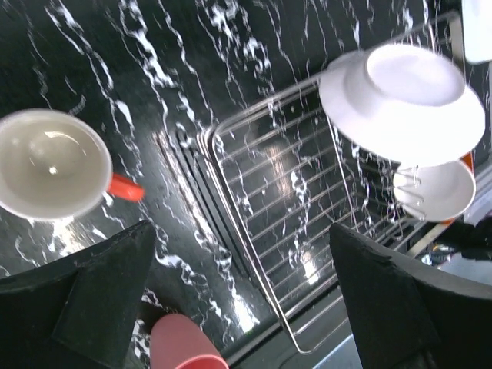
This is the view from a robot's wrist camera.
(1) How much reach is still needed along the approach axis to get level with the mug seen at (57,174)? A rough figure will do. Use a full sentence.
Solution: Along the gripper's pointing direction, the mug seen at (57,174) lies ahead of the fingertips by 12cm.
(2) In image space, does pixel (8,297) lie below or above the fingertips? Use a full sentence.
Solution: In the shot, pixel (8,297) is below the fingertips.
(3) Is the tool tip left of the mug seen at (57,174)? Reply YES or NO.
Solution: NO.
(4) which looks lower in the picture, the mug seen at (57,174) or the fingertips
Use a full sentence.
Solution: The fingertips are lower in the picture.
